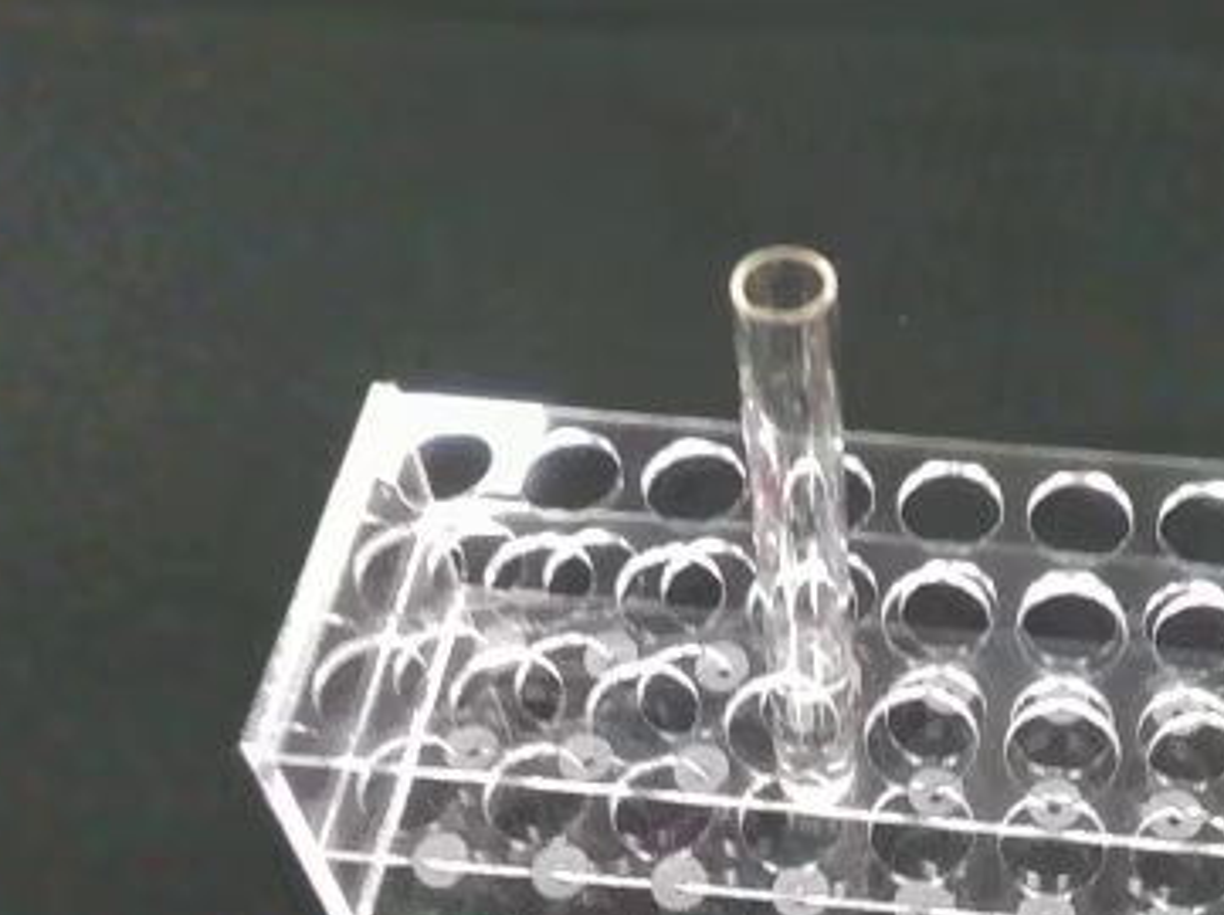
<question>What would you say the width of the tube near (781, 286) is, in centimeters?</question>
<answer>1.5 cm</answer>
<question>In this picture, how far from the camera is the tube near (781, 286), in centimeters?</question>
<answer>31.3 cm</answer>
